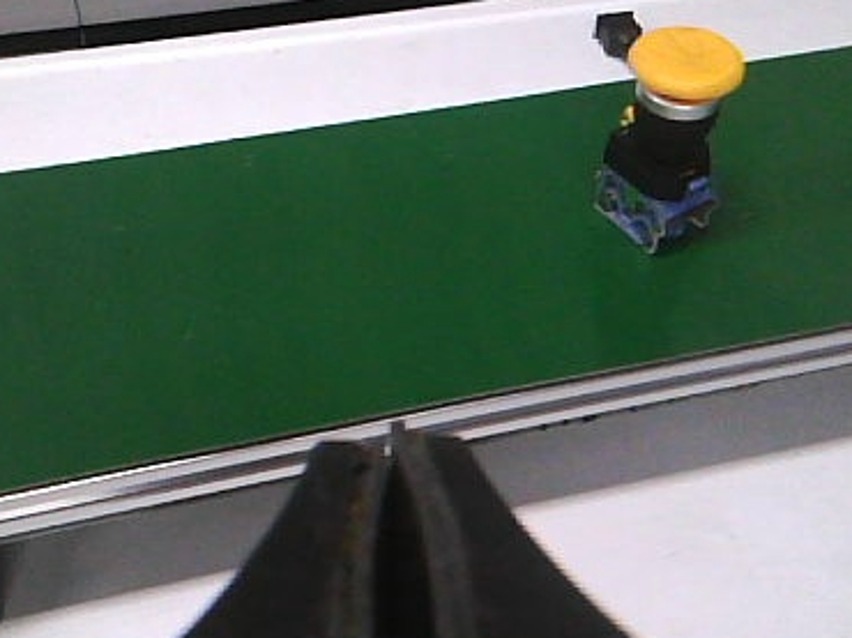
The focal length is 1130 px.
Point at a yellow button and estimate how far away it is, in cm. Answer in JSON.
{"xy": [685, 63], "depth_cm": 37.4}
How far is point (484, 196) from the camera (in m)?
0.436
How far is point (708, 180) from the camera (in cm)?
40.4
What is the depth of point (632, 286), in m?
0.403
